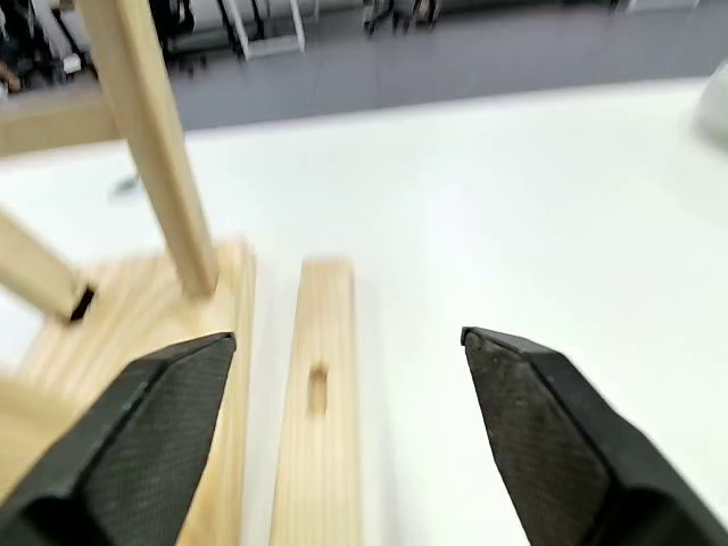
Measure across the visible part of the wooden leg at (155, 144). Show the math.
Actual span ≈ 2.9 cm
Edge pixels: (131, 151), (182, 137)
Apparent span = √((182 − 131)² + (151 − 137)²) = 53 px
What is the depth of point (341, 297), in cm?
23.2
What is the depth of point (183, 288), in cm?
24.5
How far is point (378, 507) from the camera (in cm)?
16.9
